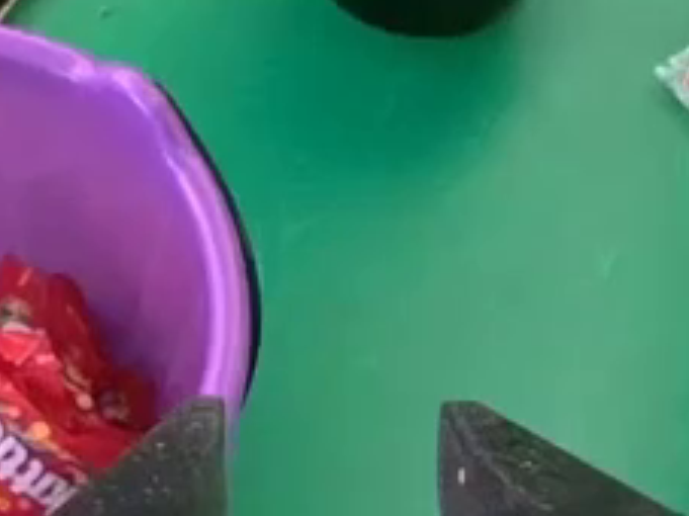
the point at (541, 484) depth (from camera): 0.085 m
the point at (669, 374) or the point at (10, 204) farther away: The point at (669, 374)
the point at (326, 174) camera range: 0.402 m
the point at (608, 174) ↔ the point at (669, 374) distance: 0.086 m
